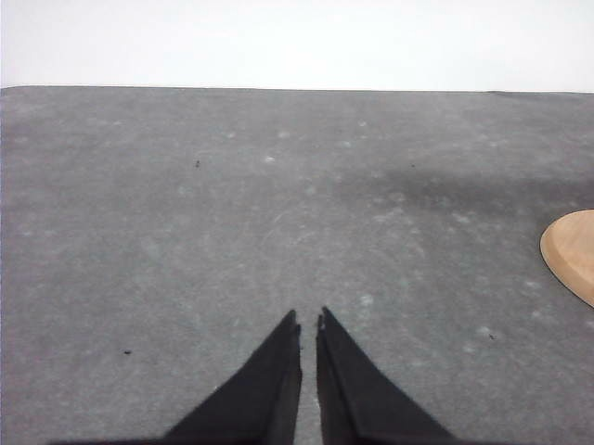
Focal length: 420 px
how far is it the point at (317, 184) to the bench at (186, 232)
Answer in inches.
5.7 in
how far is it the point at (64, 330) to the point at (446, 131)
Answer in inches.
19.6 in
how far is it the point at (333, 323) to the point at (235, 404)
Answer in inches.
1.8 in
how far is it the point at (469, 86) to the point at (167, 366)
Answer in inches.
26.8 in
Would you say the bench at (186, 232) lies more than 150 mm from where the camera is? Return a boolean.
true
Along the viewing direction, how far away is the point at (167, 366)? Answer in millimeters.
241 mm
